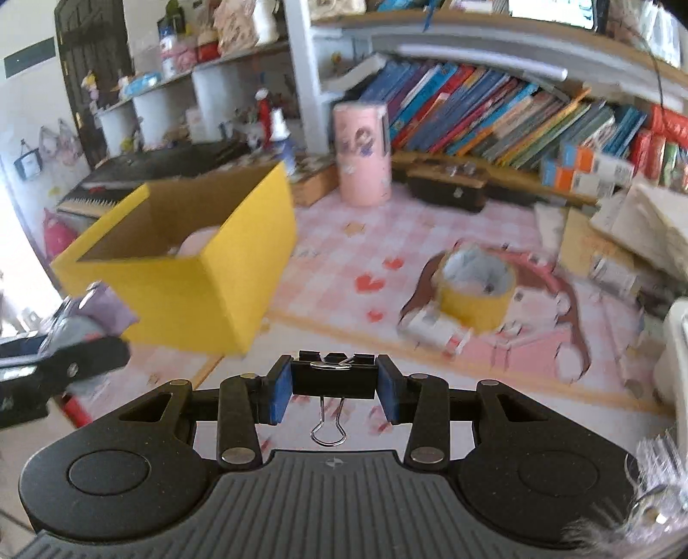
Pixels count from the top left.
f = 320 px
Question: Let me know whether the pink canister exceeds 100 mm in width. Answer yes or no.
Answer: No.

